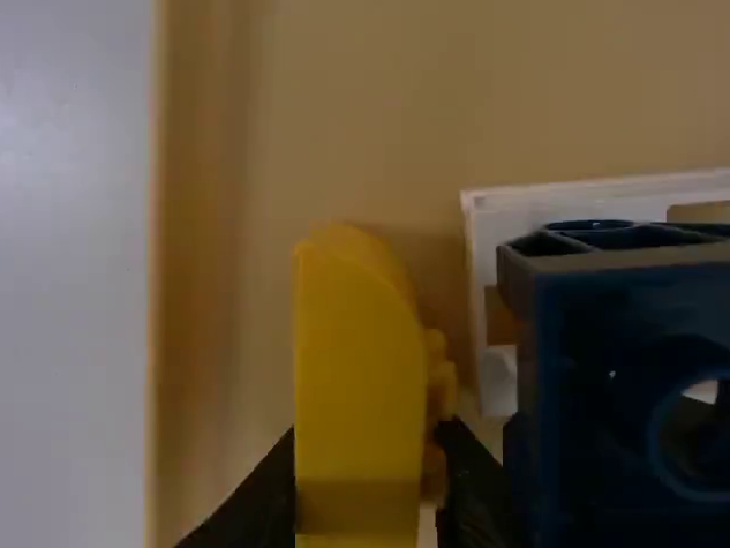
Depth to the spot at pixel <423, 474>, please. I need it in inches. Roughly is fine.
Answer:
3
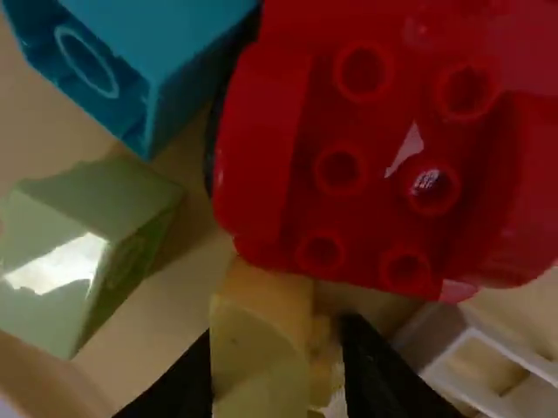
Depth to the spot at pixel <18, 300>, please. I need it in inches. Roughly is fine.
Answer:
3
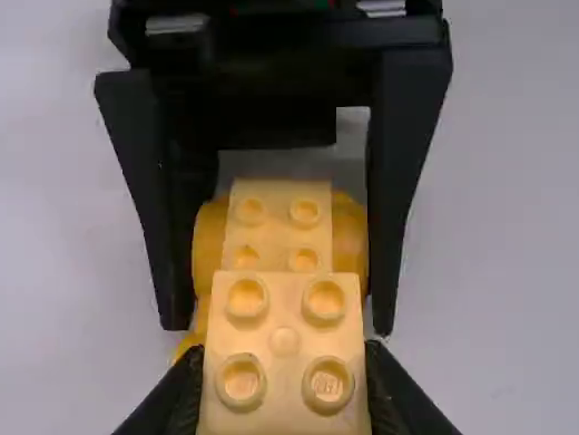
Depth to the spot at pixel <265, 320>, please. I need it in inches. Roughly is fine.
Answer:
4
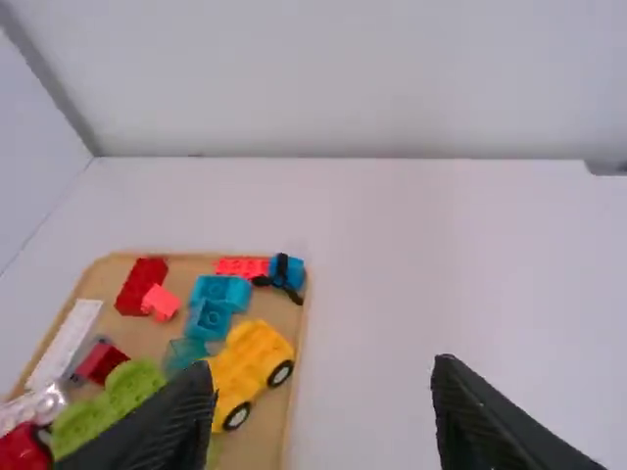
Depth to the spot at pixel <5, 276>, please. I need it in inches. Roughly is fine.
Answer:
19
